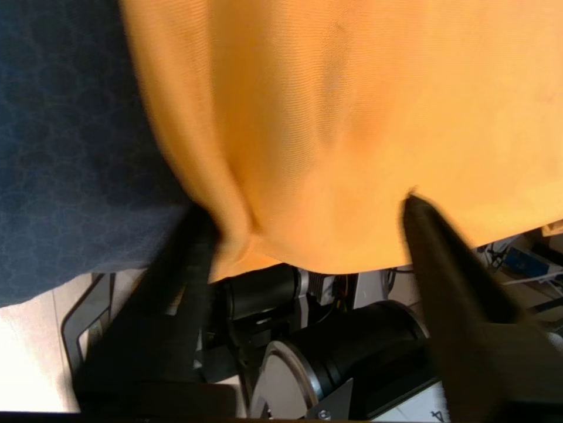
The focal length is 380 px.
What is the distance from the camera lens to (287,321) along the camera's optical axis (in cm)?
68.1

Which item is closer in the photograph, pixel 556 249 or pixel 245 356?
pixel 245 356

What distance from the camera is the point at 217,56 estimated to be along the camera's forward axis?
0.283 feet

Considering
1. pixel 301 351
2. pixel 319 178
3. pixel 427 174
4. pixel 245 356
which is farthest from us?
pixel 245 356

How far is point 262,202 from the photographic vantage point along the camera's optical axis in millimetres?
114

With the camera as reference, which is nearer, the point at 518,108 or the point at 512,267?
the point at 518,108

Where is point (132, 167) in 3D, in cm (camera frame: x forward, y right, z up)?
(10.2, -4.0, 1.2)

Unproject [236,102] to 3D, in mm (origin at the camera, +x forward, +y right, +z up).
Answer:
(94, -11, 27)

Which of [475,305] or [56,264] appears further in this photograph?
[56,264]

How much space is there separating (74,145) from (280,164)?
51 millimetres

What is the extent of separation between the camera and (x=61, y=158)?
3.60 inches

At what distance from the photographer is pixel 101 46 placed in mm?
80

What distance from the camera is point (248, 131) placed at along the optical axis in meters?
0.10

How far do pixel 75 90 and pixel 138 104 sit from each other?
0.045 feet

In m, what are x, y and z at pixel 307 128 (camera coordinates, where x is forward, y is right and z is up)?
(0.102, 0.007, 0.022)

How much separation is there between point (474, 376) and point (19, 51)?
0.354 feet

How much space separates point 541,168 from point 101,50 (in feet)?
0.69

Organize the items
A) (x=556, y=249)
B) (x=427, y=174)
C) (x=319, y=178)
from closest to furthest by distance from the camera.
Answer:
(x=319, y=178), (x=427, y=174), (x=556, y=249)

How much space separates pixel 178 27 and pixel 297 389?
371mm

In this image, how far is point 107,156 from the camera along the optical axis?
0.316 ft

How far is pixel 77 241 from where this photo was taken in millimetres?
113

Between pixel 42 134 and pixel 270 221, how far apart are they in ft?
0.21

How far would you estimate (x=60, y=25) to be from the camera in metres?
0.07
